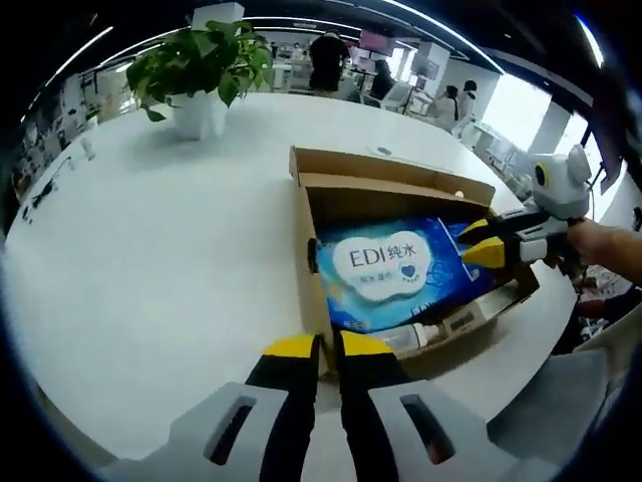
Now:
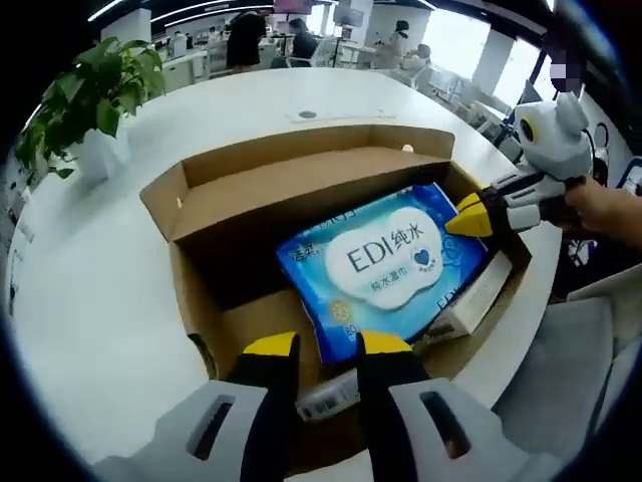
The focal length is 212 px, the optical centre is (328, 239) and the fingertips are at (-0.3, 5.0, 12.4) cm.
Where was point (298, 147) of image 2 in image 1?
[379, 171]
